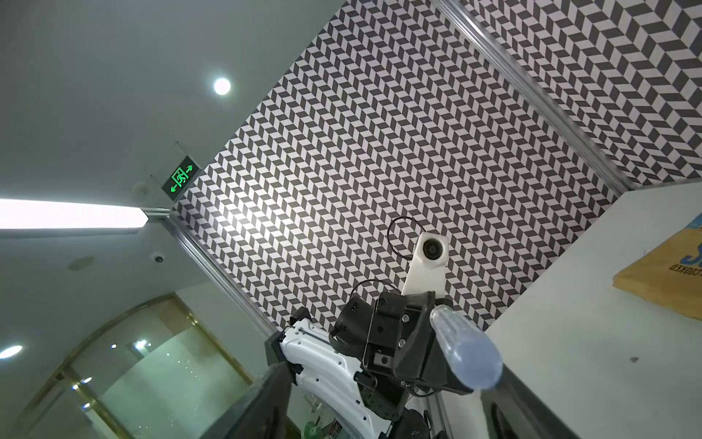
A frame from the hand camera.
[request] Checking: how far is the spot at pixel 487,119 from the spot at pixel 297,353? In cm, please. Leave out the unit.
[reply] 70.7
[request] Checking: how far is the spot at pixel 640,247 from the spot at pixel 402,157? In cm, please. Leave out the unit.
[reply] 51.1
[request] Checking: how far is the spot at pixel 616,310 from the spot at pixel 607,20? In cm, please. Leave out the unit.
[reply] 48.2
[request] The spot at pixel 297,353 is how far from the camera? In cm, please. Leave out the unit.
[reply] 40.1
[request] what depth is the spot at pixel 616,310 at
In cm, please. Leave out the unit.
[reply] 39.9
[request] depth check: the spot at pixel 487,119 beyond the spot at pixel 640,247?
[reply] yes
